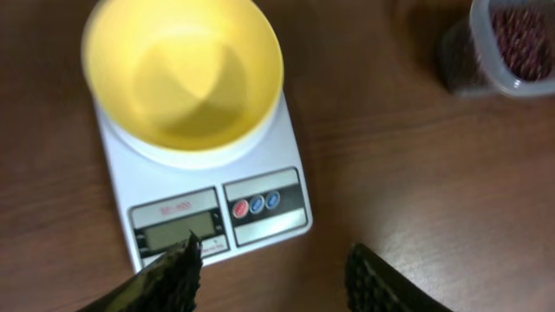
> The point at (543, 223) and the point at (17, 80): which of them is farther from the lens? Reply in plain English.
I think the point at (543, 223).
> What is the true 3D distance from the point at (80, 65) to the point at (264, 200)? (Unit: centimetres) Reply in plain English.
Estimated: 19.6 centimeters.
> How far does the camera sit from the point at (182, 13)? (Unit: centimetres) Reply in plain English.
Approximately 20.1 centimeters.
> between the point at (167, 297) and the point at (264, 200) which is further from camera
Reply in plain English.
The point at (264, 200), by depth.
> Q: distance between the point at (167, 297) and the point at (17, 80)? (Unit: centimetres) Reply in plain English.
25.9 centimeters
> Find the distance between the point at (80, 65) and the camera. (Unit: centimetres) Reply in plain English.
23.8 centimeters or so.
